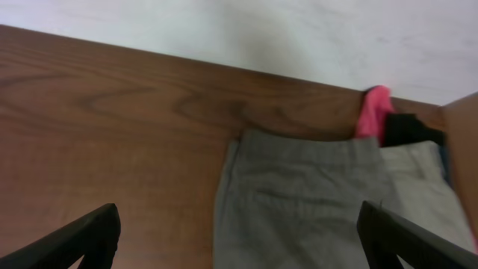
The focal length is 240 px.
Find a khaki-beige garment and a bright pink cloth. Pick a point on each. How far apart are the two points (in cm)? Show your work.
Khaki-beige garment: at (418, 179), depth ≈ 33.8 cm
Bright pink cloth: at (373, 112), depth ≈ 44.0 cm
Gap across the image ≈ 10.4 cm
Depth gap = 44.0 - 33.8 = 10.2 cm
Distance = √(gap across the image² + depth gap²) = √(10.4² + 10.2²) = 14.6 cm
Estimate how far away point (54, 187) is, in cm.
30.2
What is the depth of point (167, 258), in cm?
30.7
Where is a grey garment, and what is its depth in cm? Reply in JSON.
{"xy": [299, 198], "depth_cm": 36.2}
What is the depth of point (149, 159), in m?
0.341
